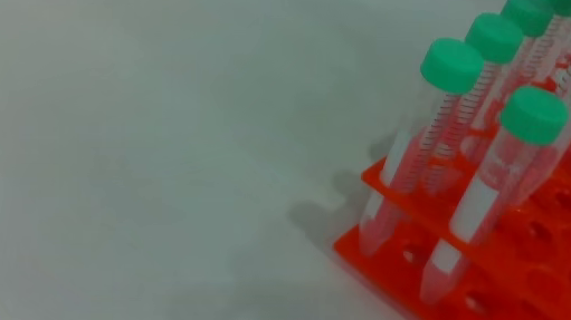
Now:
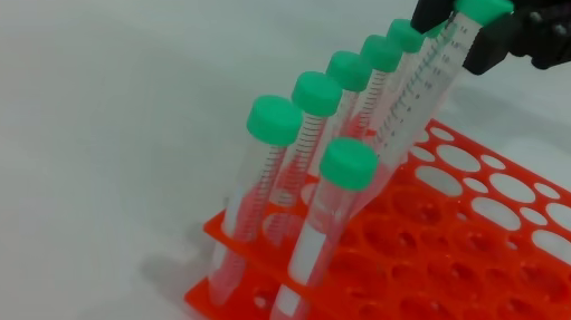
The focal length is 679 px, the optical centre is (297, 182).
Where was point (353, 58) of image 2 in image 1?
[531, 0]
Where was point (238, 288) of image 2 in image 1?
[388, 239]
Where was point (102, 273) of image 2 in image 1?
[253, 214]
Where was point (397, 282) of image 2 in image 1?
[565, 247]
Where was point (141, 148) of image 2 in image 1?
[287, 92]
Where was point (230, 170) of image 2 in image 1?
[375, 118]
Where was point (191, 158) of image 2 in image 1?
[336, 104]
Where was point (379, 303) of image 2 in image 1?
[547, 268]
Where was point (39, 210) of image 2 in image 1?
[193, 148]
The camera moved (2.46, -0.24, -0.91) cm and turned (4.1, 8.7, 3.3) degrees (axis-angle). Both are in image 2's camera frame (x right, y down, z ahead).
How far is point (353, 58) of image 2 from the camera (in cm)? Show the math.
Same point in image 1: (531, 0)
Lens distortion: small
With the camera's turn undone = (531, 0) rotated by (-4.1, -8.7, -3.3) degrees = (409, 48)
Disparity in x = 409 - 353 = 56 px
Pixels from centre = 409 - 297 = 112 px
Depth = (focal length × move right - pixels from centre × move ahead) / disparity = (679 × 2.46 - 112 × (-0.91)) / 56 = (1670.34 - (-101.92)) / 56 = 1772.26 / 56 = 31.6 cm
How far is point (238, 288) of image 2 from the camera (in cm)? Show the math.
Same point in image 1: (388, 239)
Lens distortion: small
With the camera's turn undone = (388, 239) rotated by (-4.1, -8.7, -3.3) degrees = (289, 285)
Disparity in x = 289 - 238 = 51 px
Pixels from centre = 289 - 297 = -8 px
Depth = (focal length × move right - pixels from centre × move ahead) / disparity = (679 × 2.46 - (-8) × (-0.91)) / 51 = (1670.34 - 7.28) / 51 = 1663.06 / 51 = 32.6 cm
